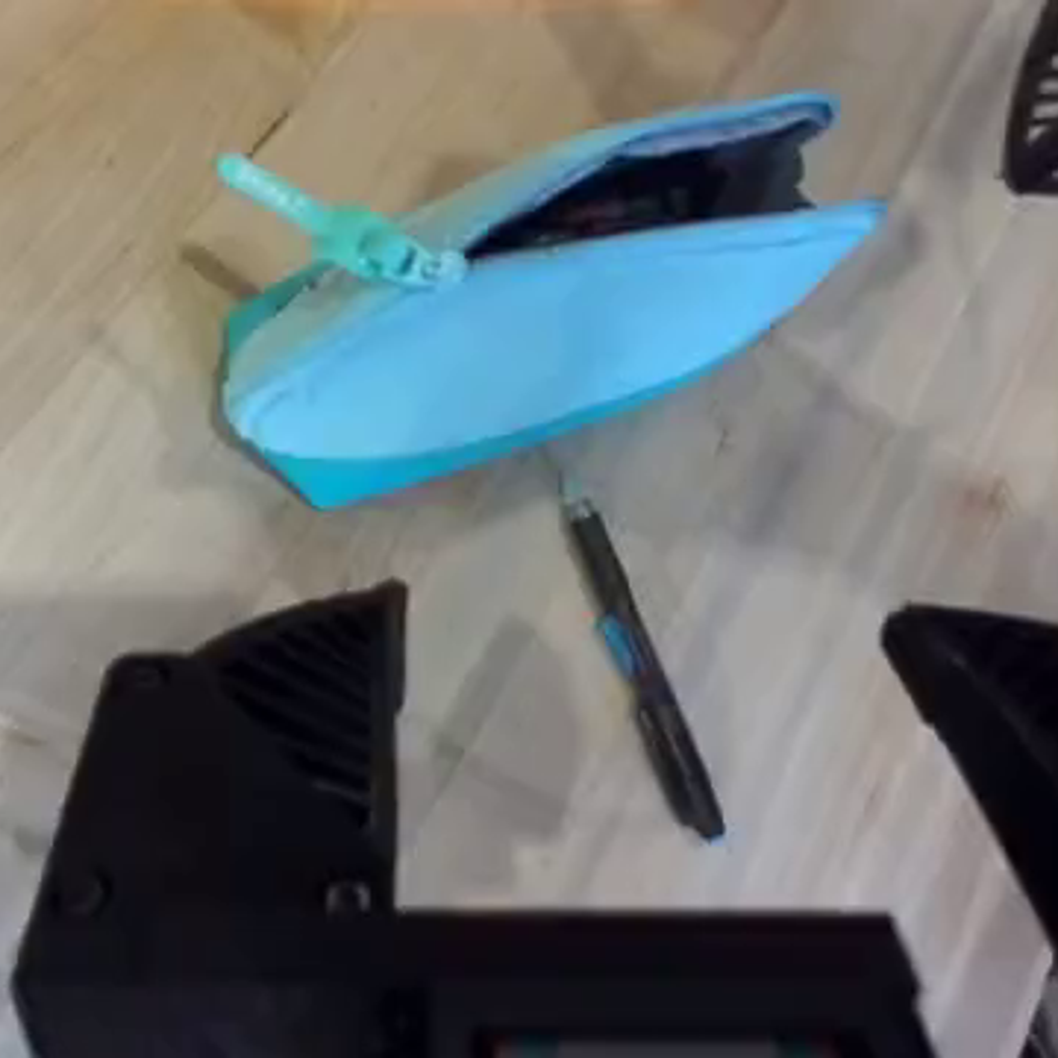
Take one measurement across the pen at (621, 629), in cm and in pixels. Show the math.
True span ≈ 13.7 cm
Edges: (564, 490), (708, 838)
Span in the image = √((708 − 564)² + (838 − 490)²) = 377 px
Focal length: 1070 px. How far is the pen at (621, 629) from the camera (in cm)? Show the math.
Distance = focal length × true span / span in the image = 1070 × 13.7 / 377 = 38.9 cm
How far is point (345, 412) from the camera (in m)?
0.330
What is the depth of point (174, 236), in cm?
37.0
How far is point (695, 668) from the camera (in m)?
0.409
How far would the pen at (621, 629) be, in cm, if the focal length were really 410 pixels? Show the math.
Distance = focal length × true span / span in the image = 410 × 13.7 / 377 = 14.9 cm
